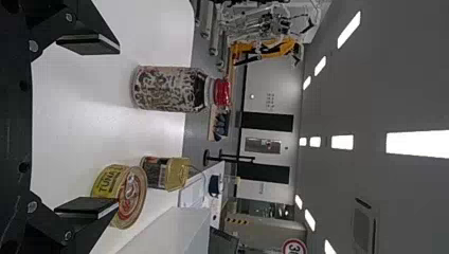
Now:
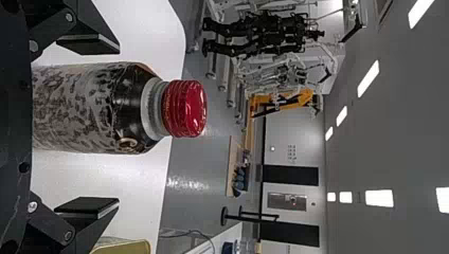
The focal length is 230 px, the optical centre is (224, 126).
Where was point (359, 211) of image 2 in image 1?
[325, 153]
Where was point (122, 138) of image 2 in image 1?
[194, 106]
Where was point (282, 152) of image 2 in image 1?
[261, 100]
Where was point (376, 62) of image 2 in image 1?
[358, 14]
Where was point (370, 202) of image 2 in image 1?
[334, 146]
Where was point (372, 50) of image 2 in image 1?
[356, 1]
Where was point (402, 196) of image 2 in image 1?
[361, 140]
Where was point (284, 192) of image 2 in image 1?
[260, 137]
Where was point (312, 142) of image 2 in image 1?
[290, 91]
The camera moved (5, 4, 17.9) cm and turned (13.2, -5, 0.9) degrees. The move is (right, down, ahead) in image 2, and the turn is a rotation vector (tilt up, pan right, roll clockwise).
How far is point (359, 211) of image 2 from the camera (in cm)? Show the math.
In image 1: (325, 153)
Lens distortion: small
Without the rotation = (325, 153) rotated by (-13.2, 5, -0.9) degrees = (358, 210)
Disparity in x = 358 - 359 = -1 px, too small to triangulate
Depth: about 536.3 cm
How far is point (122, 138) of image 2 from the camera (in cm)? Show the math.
In image 1: (194, 106)
Lens distortion: small
Without the rotation = (194, 106) rotated by (-13.2, 5, -0.9) degrees = (214, 160)
Disparity in x = 214 - 122 = 92 px
Pixels from centre = 214 - 224 = -10 px
Depth = (focal length * move right - pixels from centre * move ahead) / disparity = (230 * 5 - (-10) * 17.9) / 92 = (1150 - (-179)) / 92 = 1329 / 92 = 14.4 cm
